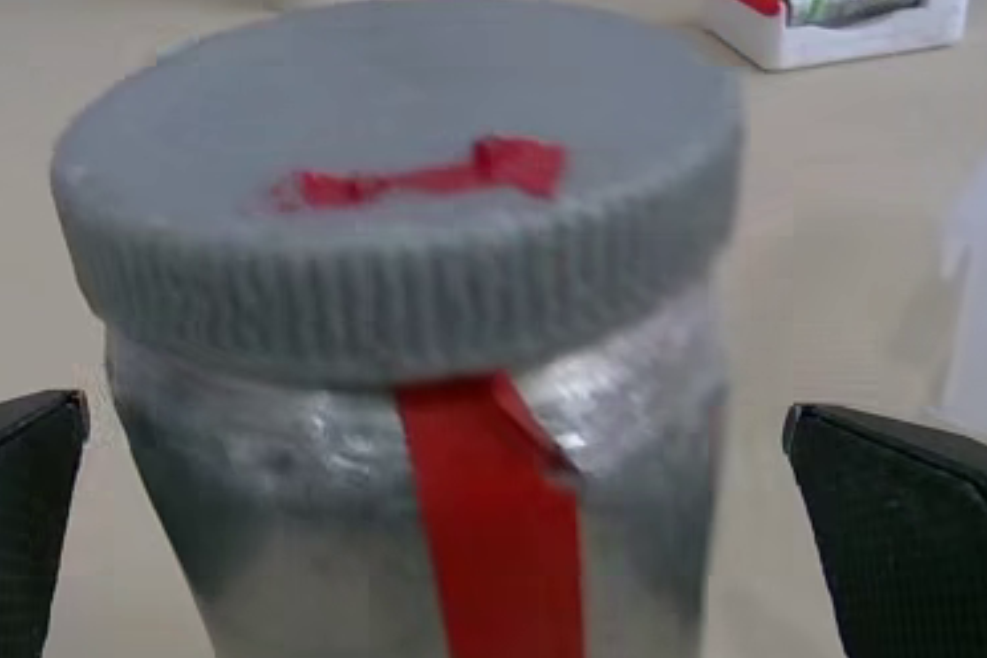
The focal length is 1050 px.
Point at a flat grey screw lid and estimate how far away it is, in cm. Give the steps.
Pixel: (396, 179)
Endpoints: (60, 213), (736, 172)
Apparent span = √((736 − 60)² + (213 − 172)²) = 677 px
Actual span ≈ 4.5 cm
Depth = focal length × actual span ÷ apparent span = 1050 × 4.5 ÷ 677 = 7.0 cm
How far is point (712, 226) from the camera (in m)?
0.072
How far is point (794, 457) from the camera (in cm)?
10.2
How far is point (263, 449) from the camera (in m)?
0.068
